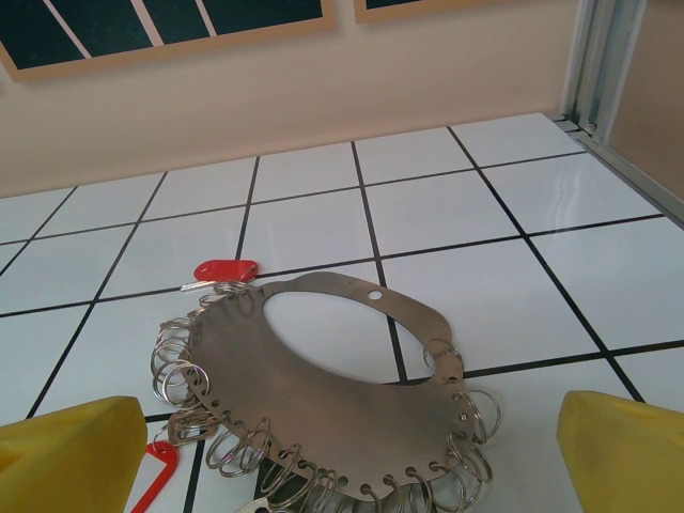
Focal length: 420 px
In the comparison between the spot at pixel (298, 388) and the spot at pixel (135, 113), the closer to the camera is the spot at pixel (298, 388).
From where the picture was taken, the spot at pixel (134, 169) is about 476mm away.
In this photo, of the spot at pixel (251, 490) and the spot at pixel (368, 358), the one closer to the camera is the spot at pixel (251, 490).
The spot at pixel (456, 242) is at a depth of 287mm.
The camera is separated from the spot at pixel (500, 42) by 428mm.
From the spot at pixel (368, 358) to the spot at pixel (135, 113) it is 387mm.
